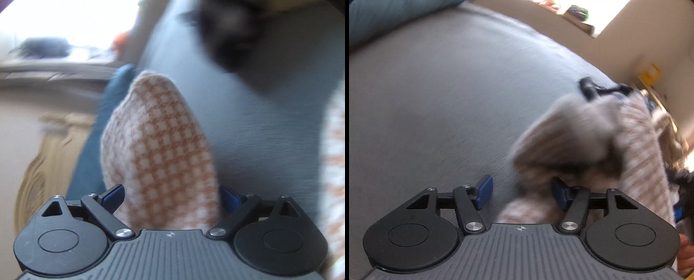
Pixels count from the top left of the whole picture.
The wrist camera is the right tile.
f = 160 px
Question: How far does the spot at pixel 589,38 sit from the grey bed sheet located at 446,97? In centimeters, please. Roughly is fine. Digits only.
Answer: 157

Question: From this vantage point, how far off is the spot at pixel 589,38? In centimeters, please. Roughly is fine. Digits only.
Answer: 122

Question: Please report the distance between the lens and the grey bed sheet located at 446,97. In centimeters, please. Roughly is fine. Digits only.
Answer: 20

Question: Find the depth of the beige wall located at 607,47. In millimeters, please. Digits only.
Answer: 1275

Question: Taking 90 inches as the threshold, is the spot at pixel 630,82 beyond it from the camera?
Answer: No.

